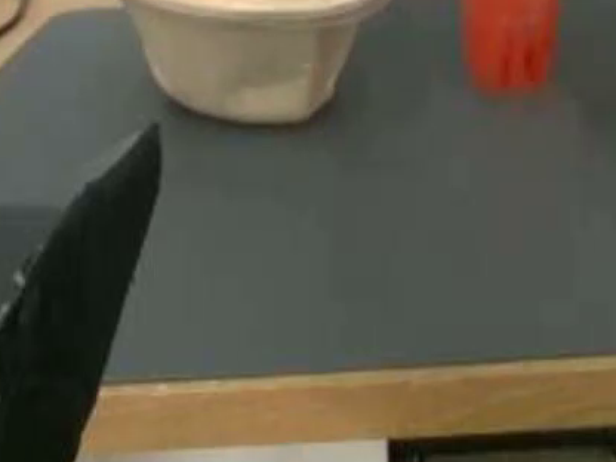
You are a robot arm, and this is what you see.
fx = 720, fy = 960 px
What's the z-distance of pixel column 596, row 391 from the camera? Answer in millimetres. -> 259 mm.
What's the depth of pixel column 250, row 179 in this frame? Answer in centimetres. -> It's roughly 37.5 cm from the lens.
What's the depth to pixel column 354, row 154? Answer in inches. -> I'd say 15.3 in.
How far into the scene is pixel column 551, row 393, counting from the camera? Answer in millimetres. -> Depth: 260 mm.
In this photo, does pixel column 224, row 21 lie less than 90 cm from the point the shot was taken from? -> yep
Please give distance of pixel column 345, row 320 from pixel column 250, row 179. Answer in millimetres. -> Estimated: 108 mm.
